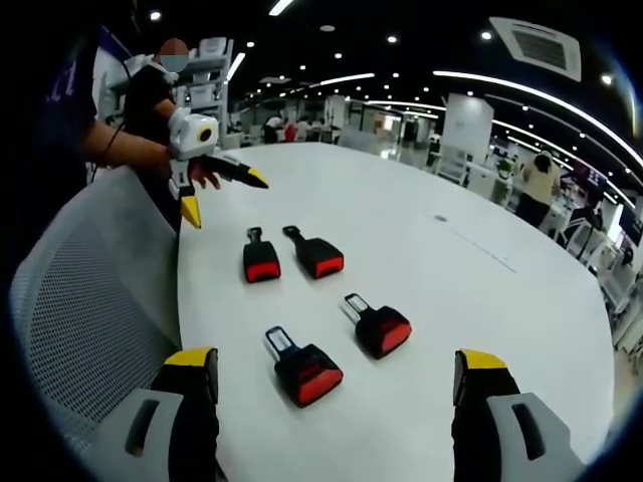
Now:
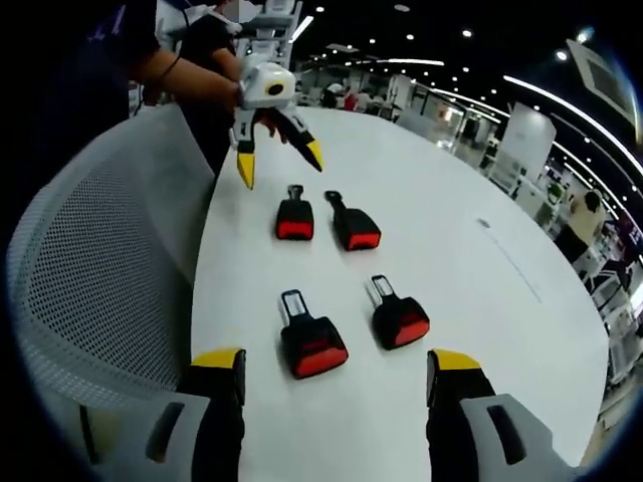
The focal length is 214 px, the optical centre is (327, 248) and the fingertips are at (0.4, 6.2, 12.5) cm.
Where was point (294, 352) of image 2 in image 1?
[292, 384]
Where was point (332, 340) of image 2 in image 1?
[323, 364]
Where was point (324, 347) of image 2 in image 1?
[318, 372]
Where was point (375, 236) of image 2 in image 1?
[338, 259]
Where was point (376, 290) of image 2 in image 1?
[351, 308]
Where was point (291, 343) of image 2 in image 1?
[287, 376]
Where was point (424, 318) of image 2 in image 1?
[403, 321]
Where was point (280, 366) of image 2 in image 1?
[282, 399]
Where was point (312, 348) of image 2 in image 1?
[307, 375]
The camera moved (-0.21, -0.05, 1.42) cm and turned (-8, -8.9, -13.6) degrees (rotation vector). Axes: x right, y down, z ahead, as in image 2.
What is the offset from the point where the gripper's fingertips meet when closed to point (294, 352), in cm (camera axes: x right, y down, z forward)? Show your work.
In image 1: (292, 384)
Lens distortion: too large to triangulate
Depth ≈ 16.0 cm
Right of the camera ≈ -2.7 cm
Down from the camera ≈ 8.6 cm
From the fingertips = (right, down, depth) − fingertips = (-2.7, 8.6, 16.0) − (0.4, 6.2, 12.5) = (-3.1, 2.4, 3.5) cm
Between the fingers? no
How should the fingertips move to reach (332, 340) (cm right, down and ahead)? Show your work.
In image 1: (323, 364)
Lens distortion: too large to triangulate
Depth ≈ 16.9 cm
Right of the camera ≈ 0.4 cm
Down from the camera ≈ 7.8 cm
From the fingertips = (right, down, depth) − fingertips = (0.4, 7.8, 16.9) − (0.4, 6.2, 12.5) = (0.0, 1.6, 4.4) cm
Between the fingers? no
